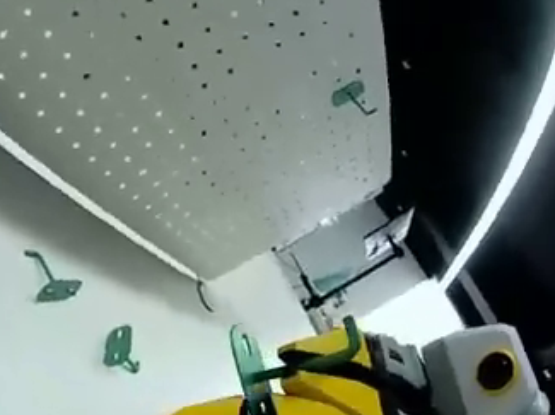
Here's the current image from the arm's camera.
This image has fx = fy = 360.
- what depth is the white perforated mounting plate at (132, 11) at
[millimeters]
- approx. 228 millimeters
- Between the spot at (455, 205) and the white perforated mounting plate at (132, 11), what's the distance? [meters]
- approx. 4.510 meters
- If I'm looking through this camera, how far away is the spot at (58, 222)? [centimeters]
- approx. 28.9 centimeters
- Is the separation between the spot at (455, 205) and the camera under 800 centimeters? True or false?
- true
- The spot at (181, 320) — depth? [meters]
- approx. 0.439 meters
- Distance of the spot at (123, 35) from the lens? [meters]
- approx. 0.240 meters
